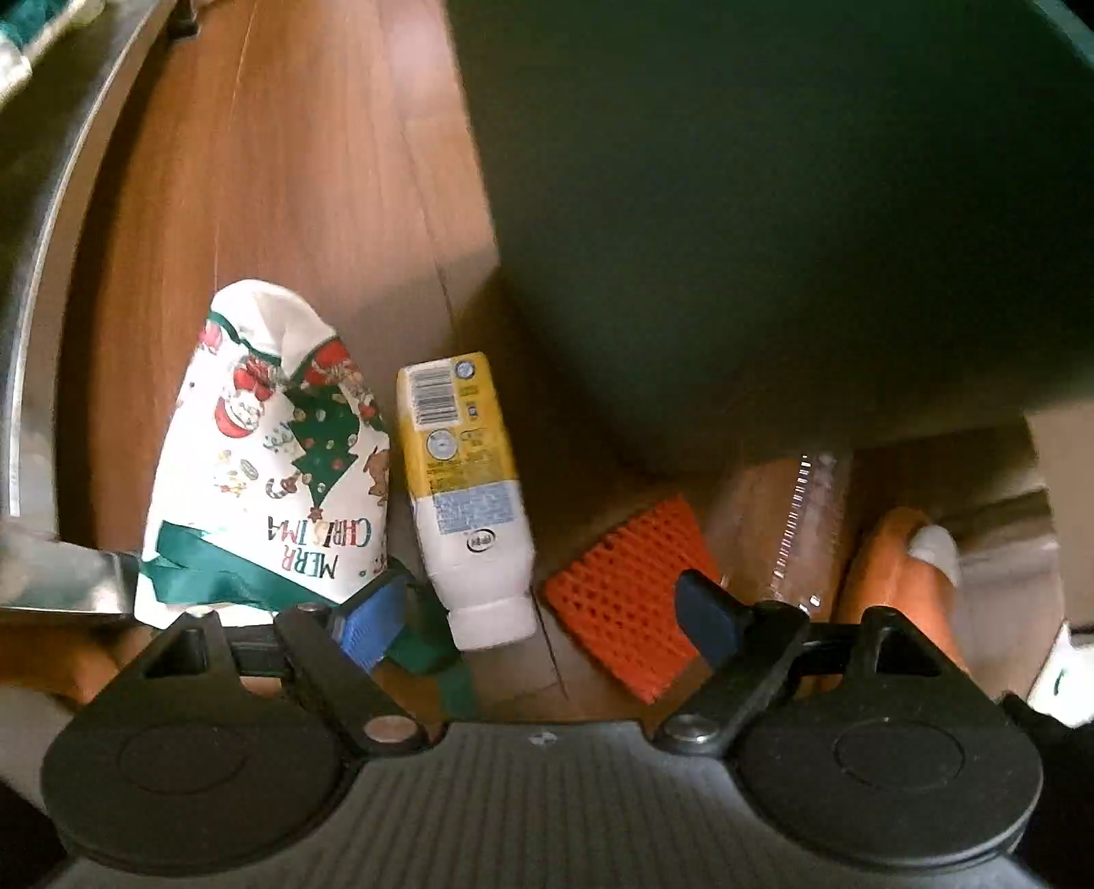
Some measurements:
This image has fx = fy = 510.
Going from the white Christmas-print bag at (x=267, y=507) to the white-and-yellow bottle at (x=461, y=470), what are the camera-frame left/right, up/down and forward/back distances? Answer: Right 9.9 centimeters, then up 1.9 centimeters, then back 0.7 centimeters
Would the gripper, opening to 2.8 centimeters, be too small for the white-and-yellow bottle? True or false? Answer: True
